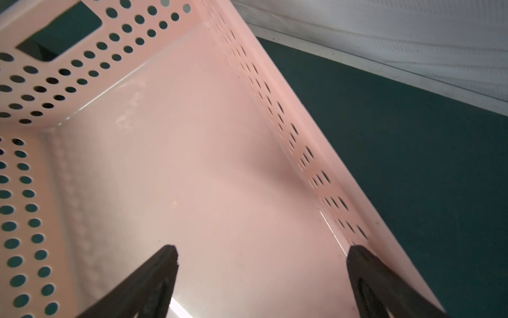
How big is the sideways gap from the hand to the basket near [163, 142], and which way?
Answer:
10.2cm left
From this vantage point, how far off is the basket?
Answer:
about 18.9cm
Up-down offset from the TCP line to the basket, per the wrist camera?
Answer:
1.5cm up
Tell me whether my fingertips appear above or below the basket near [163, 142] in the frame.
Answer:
below
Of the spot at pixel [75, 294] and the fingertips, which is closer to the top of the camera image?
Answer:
the fingertips
